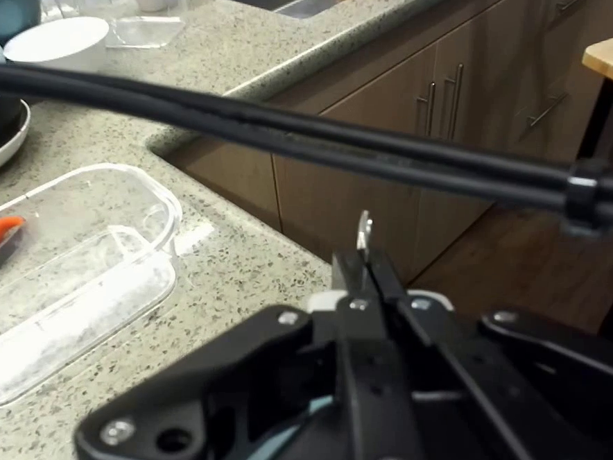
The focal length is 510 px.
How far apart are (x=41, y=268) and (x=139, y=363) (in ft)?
0.45

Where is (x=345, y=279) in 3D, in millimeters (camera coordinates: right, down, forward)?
(11, 14, 146)

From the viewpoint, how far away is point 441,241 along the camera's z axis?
1397mm

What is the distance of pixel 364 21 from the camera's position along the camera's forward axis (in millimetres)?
718

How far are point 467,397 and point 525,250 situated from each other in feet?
5.13

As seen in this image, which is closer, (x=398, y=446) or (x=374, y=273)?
(x=398, y=446)

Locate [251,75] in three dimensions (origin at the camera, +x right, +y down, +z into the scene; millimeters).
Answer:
(-68, -189, 622)

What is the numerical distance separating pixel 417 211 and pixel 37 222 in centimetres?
89.6

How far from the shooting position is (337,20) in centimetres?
72.7

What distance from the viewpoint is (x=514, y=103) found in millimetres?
1288

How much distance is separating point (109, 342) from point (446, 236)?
1195 mm

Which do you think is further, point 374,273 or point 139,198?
point 139,198

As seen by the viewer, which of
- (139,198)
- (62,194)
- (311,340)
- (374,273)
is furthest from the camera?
(139,198)

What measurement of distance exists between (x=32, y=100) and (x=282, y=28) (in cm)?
34.6

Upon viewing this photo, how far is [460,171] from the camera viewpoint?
0.351 feet

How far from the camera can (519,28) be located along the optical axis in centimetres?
111.7

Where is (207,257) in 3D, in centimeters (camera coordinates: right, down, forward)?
(-7.7, 2.1, 39.3)

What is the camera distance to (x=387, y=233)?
1117 mm

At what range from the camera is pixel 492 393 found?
90 mm

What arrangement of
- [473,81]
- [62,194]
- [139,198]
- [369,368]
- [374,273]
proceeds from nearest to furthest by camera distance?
[369,368] → [374,273] → [62,194] → [139,198] → [473,81]

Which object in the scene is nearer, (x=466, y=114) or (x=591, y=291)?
(x=466, y=114)

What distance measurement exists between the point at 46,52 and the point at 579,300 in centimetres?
137.0

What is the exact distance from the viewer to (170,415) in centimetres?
8.7
